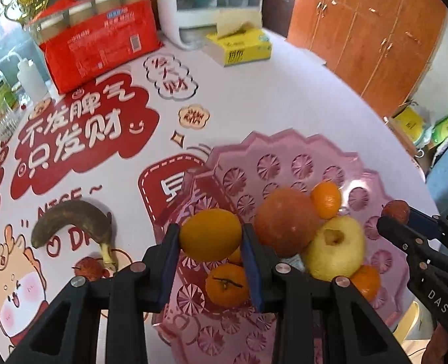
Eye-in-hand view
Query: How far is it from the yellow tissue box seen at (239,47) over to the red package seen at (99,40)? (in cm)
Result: Roughly 31.0 cm
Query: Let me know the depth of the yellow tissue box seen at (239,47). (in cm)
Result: Roughly 36.0 cm
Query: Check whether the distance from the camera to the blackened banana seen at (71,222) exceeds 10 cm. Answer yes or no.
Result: Yes
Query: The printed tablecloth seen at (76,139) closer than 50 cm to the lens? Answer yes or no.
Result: Yes
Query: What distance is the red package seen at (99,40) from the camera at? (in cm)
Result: Roughly 29.9 cm
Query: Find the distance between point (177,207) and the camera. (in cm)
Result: Roughly 16.5 cm
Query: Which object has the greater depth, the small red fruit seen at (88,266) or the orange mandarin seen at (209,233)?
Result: The small red fruit
